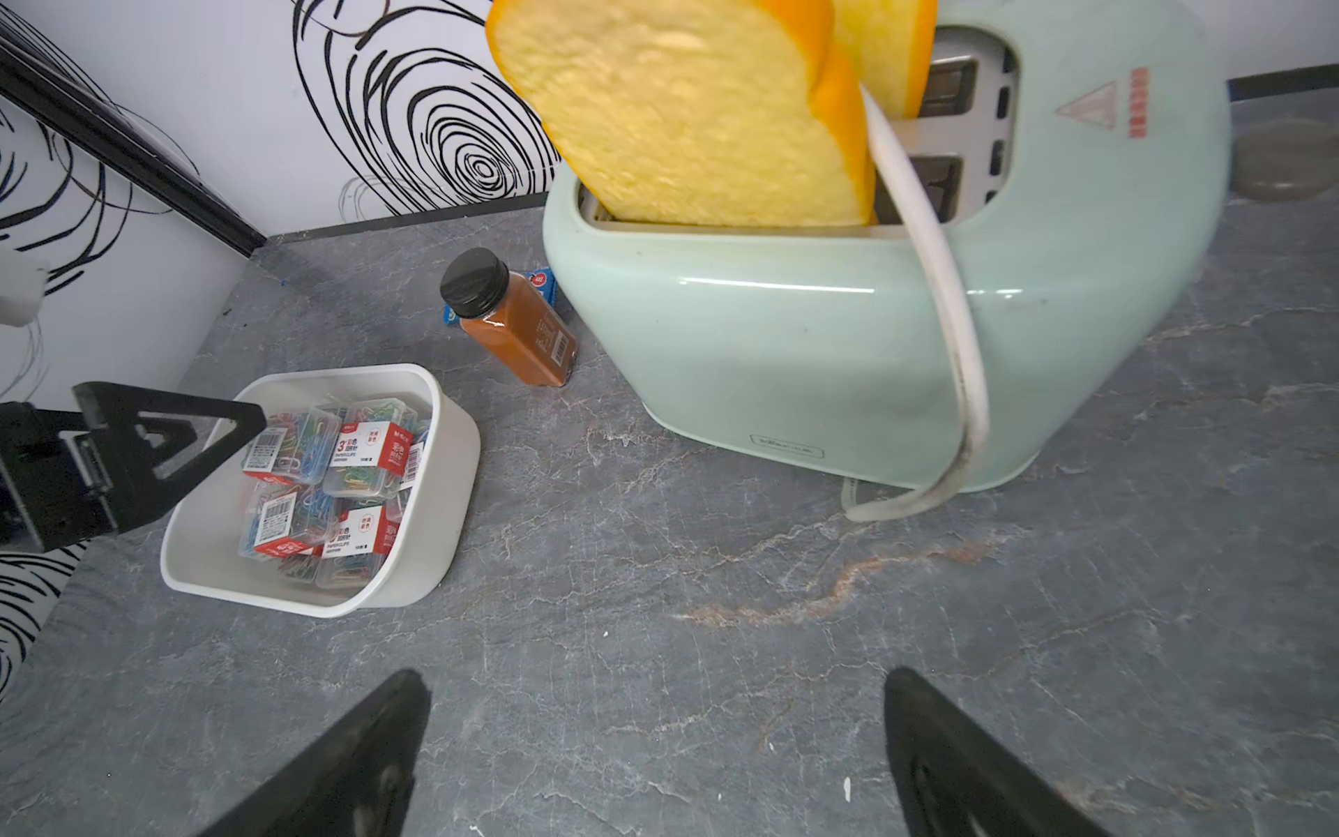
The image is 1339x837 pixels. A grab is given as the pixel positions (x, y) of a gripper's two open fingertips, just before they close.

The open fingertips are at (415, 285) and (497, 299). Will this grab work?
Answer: No

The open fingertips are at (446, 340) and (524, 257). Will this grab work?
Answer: Yes

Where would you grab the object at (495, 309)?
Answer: [[448, 313], [553, 299]]

